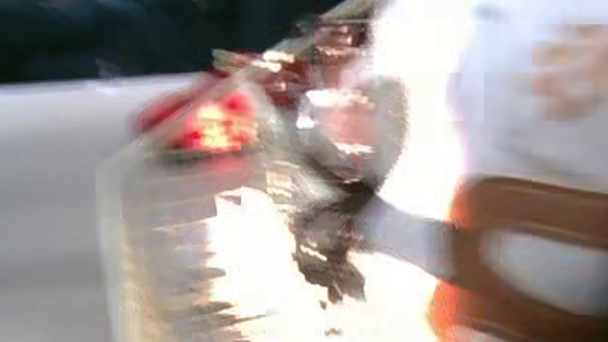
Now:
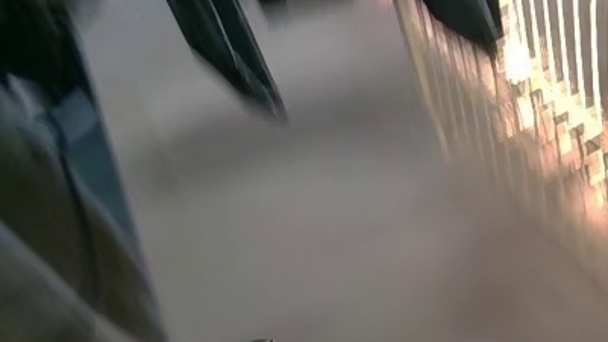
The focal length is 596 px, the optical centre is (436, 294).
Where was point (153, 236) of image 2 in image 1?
out of view
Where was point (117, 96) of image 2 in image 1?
out of view
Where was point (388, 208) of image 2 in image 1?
out of view
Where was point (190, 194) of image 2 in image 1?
out of view
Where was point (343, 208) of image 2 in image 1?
out of view
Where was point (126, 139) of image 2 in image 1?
out of view
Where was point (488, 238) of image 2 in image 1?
out of view
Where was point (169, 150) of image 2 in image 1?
out of view
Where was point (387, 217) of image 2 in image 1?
out of view
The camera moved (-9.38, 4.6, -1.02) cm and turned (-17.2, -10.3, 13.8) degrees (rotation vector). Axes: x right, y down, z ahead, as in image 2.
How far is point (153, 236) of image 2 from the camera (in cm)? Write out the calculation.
In image 1: out of view, so can't triangulate
Estimated depth ≈ 36.7 cm
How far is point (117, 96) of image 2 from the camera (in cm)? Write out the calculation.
In image 1: out of view, so can't triangulate
Estimated depth ≈ 46.5 cm
